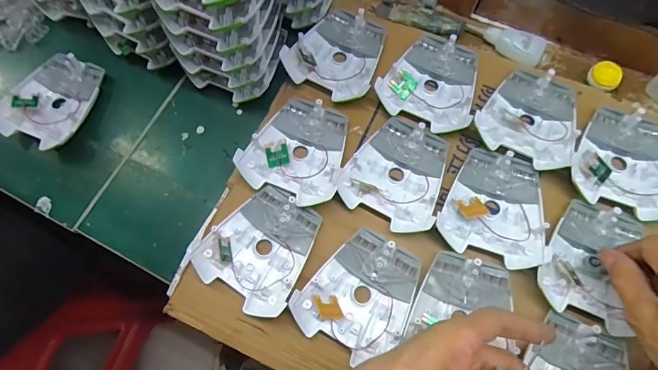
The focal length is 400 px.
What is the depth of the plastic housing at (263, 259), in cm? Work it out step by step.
Endpoints: (316, 212), (242, 311)
True size ~ 11.7 cm
Apparent size = sqrt((316 - 242)**2 + (311 - 212)**2) = 124 px
Distance from the camera = focal length * true size / apparent size = 400 * 11.7 / 124 = 37.7 cm
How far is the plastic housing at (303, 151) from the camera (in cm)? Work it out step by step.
Endpoints: (234, 152), (343, 152)
True size ~ 11.0 cm
Apparent size = 343 - 234 = 109 px
Distance from the camera = focal length * true size / apparent size = 400 * 11.0 / 109 = 40.4 cm
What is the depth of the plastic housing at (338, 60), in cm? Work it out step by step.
Endpoints: (279, 53), (381, 53)
True size ~ 11.3 cm
Apparent size = 381 - 279 = 102 px
Distance from the camera = focal length * true size / apparent size = 400 * 11.3 / 102 = 44.3 cm
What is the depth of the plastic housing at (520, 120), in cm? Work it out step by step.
Endpoints: (473, 120), (576, 120)
True size ~ 10.6 cm
Apparent size = 576 - 473 = 103 px
Distance from the camera = focal length * true size / apparent size = 400 * 10.6 / 103 = 41.2 cm
